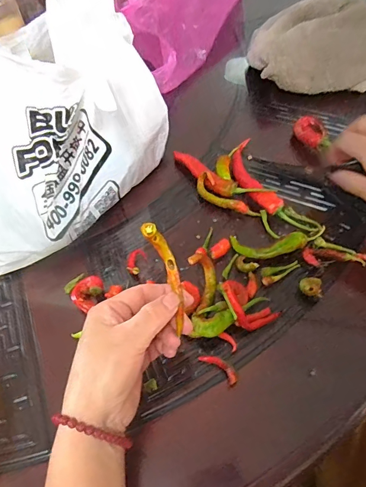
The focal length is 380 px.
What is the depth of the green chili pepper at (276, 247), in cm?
39.5
